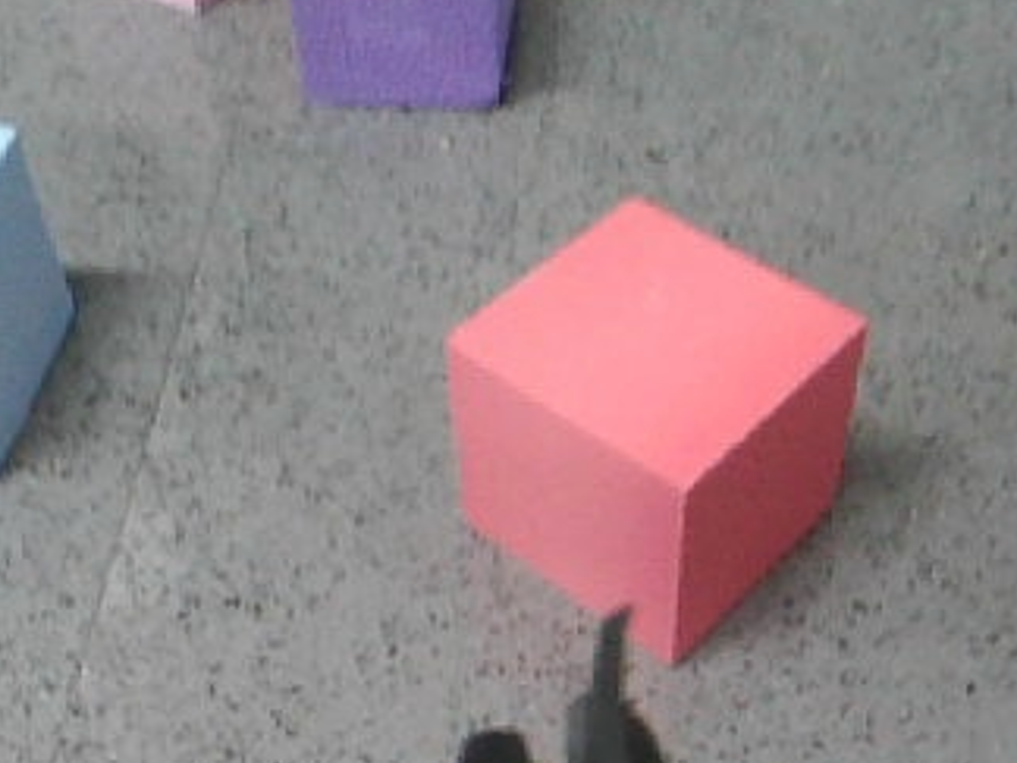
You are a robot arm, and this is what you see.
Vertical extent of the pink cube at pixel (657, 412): 6.0 centimeters
